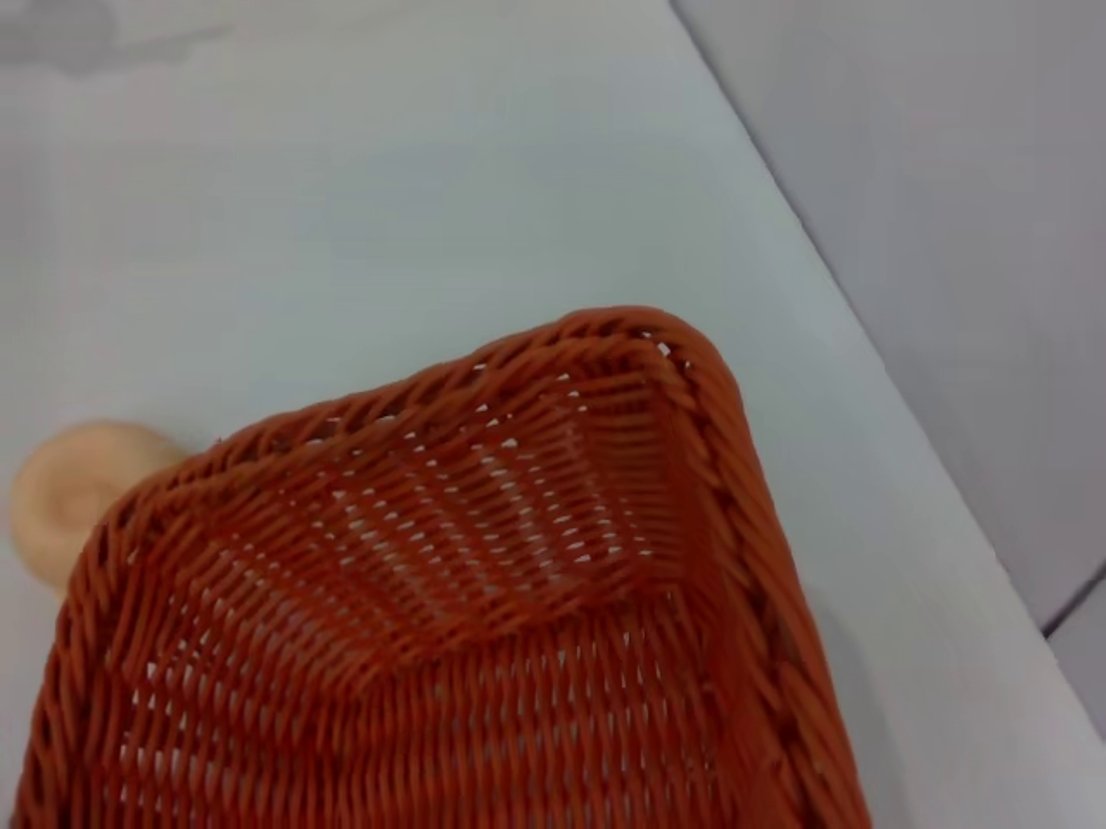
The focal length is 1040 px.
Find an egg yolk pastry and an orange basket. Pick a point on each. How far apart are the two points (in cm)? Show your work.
Egg yolk pastry: at (68, 491), depth ≈ 34.2 cm
Orange basket: at (465, 605), depth ≈ 34.4 cm
Offset in the image plane ≈ 13.4 cm
Depth offset = 34.4 - 34.2 = 0.2 cm
Distance = sqrt(offset in the image plane^2 + depth offset^2) = sqrt(13.4^2 + 0.2^2) = 13.4 cm
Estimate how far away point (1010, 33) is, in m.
0.31
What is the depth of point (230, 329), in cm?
42.2
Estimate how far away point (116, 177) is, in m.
0.47
